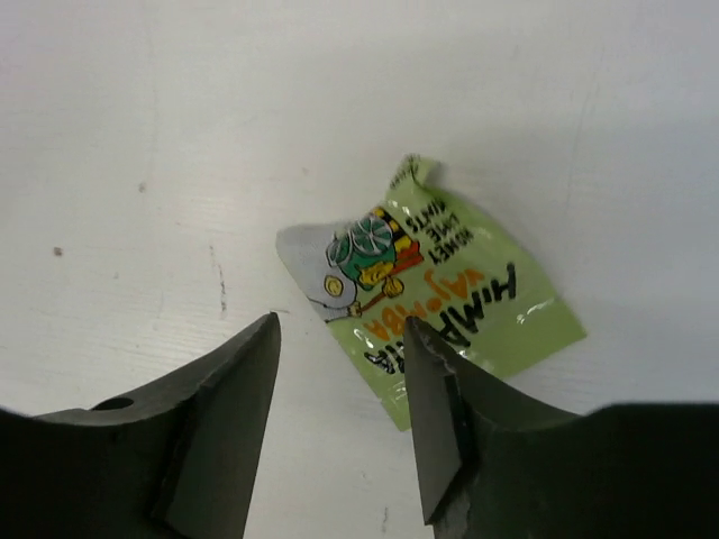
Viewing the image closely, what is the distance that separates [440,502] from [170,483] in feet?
0.16

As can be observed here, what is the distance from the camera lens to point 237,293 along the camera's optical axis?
0.695 ft

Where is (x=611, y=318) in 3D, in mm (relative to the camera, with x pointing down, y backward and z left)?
(15, -159, -92)

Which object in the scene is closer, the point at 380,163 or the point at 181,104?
the point at 380,163

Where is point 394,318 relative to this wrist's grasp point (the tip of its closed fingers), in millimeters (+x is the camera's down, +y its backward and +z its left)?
(1, -31, -21)

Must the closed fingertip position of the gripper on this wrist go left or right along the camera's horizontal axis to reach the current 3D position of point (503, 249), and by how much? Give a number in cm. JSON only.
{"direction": "right", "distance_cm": 6.0}

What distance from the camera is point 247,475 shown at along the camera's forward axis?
0.351 feet

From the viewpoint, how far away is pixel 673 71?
5.57 inches

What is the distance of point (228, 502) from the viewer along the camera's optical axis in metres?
0.09

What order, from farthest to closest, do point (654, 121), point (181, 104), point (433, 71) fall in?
point (181, 104) > point (433, 71) > point (654, 121)

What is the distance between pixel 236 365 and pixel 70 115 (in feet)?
0.68

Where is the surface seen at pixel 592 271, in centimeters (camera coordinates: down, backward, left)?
(-0.2, -15.9, -8.5)

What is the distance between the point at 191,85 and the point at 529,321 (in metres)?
0.18

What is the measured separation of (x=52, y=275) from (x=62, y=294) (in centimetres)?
1.3

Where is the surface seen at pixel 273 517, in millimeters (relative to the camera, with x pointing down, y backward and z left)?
(126, -228, 45)

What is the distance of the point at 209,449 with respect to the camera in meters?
0.08

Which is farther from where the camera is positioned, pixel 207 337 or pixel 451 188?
pixel 207 337

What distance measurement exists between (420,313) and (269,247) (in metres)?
0.08

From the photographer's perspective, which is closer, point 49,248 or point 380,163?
point 380,163

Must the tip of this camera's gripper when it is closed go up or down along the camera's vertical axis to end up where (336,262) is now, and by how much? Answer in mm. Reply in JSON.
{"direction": "up", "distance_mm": 22}

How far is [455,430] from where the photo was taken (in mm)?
71

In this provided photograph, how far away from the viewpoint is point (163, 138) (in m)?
0.21

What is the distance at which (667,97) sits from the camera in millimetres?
143

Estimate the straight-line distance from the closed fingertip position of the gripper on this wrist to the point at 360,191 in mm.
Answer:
62

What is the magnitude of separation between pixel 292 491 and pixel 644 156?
211 mm

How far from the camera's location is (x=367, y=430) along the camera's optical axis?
0.20 metres

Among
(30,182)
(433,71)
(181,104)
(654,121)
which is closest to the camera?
(654,121)
